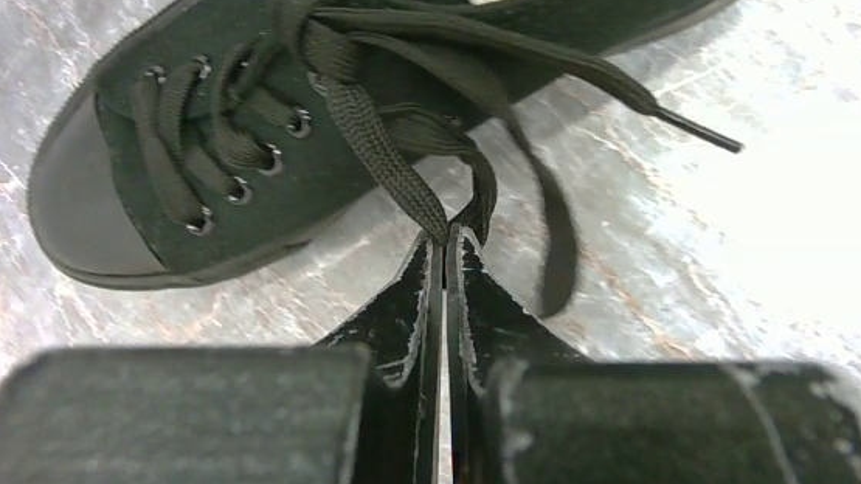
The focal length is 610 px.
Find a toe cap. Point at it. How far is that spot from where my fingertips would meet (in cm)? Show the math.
Where the fingertips would meet: pixel (447, 242), depth: about 14.9 cm
Toe cap: pixel (84, 230), depth: about 18.7 cm
Ahead = object depth - fingertip depth = 18.7 - 14.9 = 3.8 cm
Right of the fingertips: about -11.3 cm
Down from the fingertips: about 0.1 cm
Distance = sqrt(ahead^2 + right^2 + down^2) = sqrt(3.8^2 + (-11.3)^2 + 0.1^2) = 11.9 cm
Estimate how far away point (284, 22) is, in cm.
12.5
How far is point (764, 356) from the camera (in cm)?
16.7
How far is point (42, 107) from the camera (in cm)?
25.6
